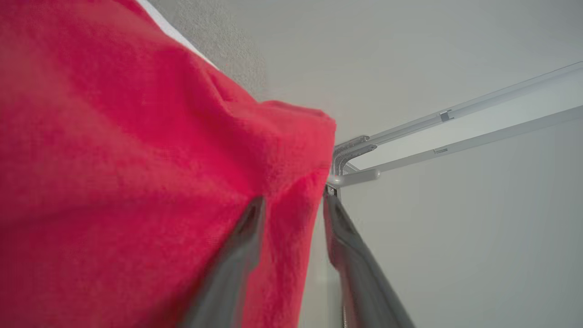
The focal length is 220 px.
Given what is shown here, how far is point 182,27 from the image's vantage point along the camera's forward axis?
0.165 metres

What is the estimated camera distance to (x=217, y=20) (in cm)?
20.3
